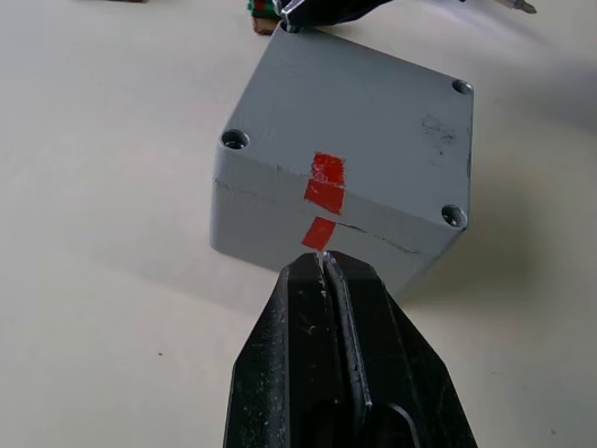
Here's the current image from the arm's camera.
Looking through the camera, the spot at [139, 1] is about 25.1 cm away.
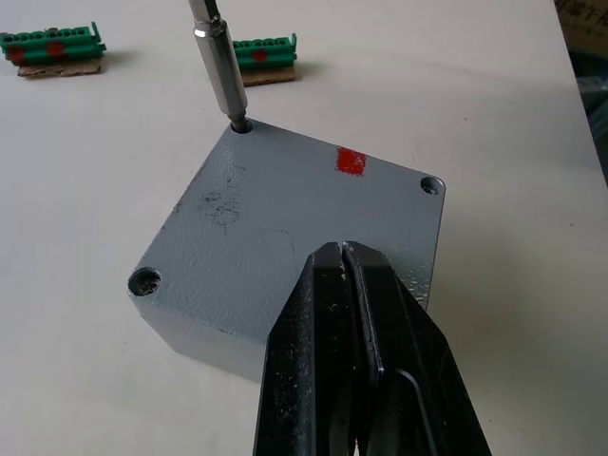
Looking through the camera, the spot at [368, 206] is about 11.1 cm away.
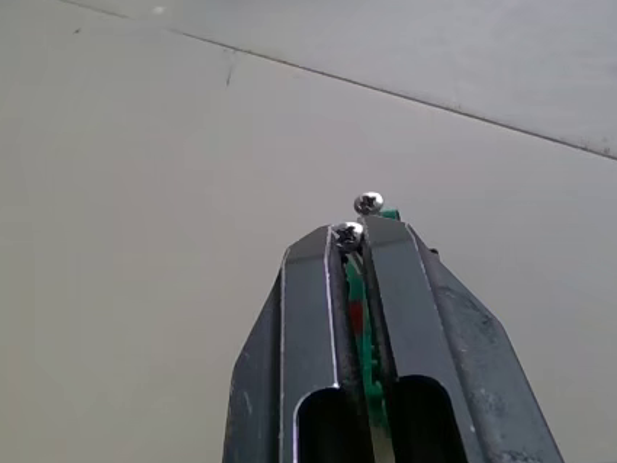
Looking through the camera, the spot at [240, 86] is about 16.7 cm away.
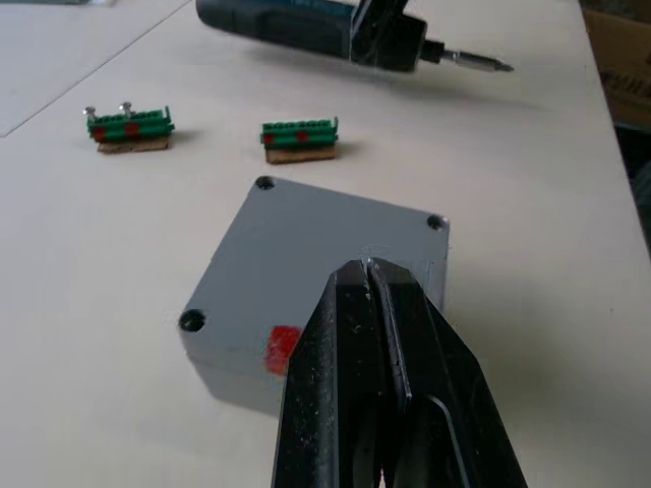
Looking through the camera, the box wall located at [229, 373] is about 13.2 cm away.
